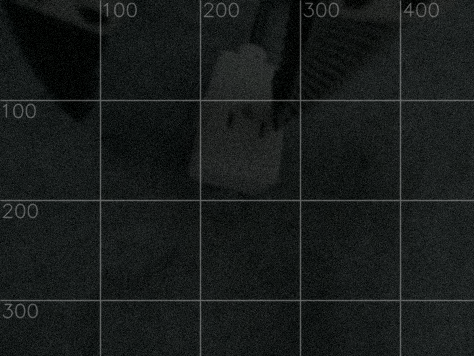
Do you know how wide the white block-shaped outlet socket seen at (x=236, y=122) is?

0.028 metres

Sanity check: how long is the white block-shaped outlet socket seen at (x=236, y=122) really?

0.060 metres

